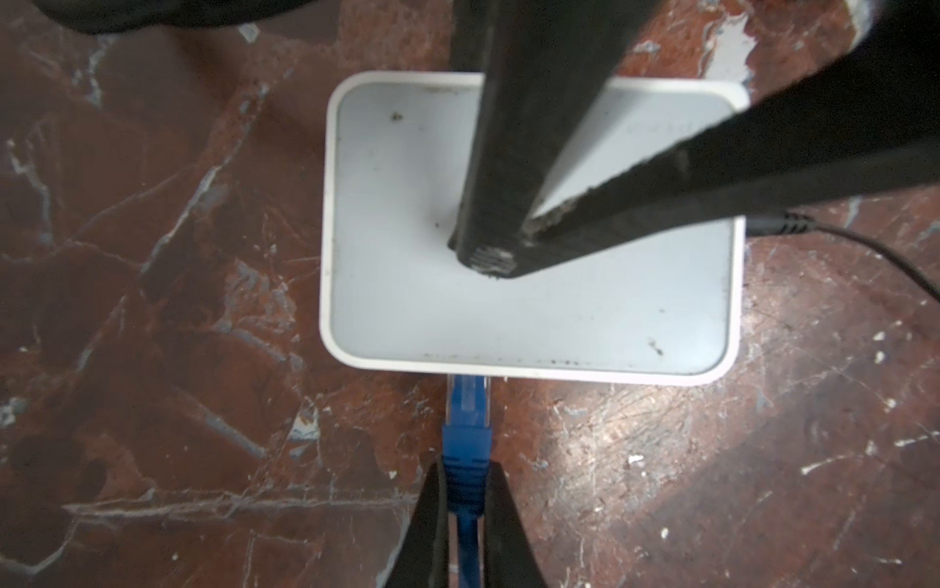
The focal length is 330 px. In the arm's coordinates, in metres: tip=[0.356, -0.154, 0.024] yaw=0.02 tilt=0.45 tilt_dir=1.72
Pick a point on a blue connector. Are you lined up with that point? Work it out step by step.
Blue connector: pixel (468, 433)
Going straight down, the gripper lands at: (465, 484)
Offset right in the image ≈ 0.000 m
Offset up in the image ≈ 0.016 m
Image right, in the arm's axes = (cos(yaw), sin(yaw)) = (cos(0.02), sin(0.02)) = (1.000, 0.020)
Image up, in the arm's axes = (-sin(yaw), cos(yaw)) = (-0.020, 1.000)
Move = offset right · image right + offset up · image up = 0.000 · (1.000, 0.020) + 0.016 · (-0.020, 1.000) = (0.000, 0.016) m
New position = tip + move = (0.356, -0.154) + (0.000, 0.016) = (0.356, -0.138) m
Length of the move = √(0.000² + 0.016²) = 0.016 m
Lined up (within 0.02 m)? 0.016 < 0.02, so yes
